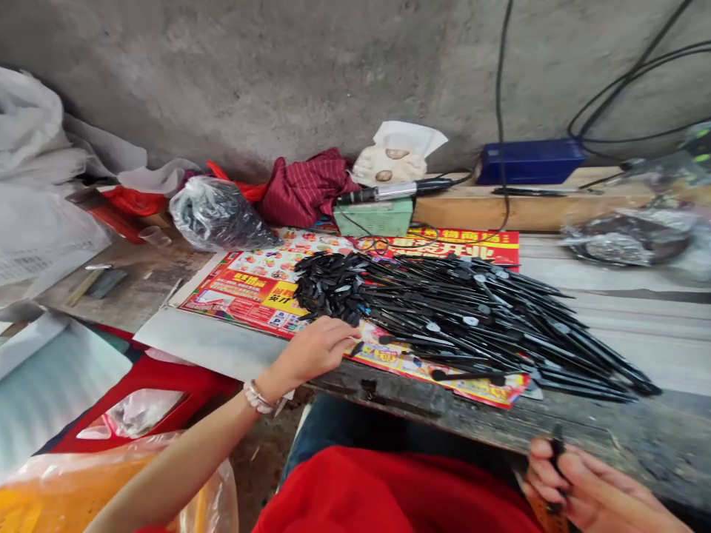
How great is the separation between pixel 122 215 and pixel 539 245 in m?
1.013

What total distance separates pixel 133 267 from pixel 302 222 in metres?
0.506

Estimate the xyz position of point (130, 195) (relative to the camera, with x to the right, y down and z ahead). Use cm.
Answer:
(-63.2, -26.9, 54.1)

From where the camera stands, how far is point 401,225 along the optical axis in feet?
1.755

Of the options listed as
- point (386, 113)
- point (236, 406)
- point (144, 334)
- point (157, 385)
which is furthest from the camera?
point (157, 385)

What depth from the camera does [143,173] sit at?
565 millimetres

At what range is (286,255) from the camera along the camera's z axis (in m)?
0.536

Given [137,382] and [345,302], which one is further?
[137,382]

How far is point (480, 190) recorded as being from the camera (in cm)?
51.8

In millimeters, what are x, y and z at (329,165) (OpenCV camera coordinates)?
(-55, -274, 472)

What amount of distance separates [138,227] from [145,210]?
0.252 ft

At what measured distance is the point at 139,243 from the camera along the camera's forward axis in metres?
0.589

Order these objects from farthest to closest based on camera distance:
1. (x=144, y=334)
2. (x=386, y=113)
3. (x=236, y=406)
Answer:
(x=386, y=113), (x=144, y=334), (x=236, y=406)

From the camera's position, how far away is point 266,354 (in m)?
0.363

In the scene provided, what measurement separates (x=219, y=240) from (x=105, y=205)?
39.8 centimetres

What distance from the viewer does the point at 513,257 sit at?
0.518m

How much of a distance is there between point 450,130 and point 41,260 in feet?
4.060

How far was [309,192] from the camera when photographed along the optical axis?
0.469 meters

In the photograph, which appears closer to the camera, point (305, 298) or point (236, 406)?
point (236, 406)

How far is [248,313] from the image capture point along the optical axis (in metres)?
0.422

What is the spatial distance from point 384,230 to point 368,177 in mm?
163

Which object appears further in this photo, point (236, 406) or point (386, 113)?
point (386, 113)

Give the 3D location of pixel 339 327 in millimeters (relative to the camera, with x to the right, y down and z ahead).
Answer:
(-24, 116, 335)
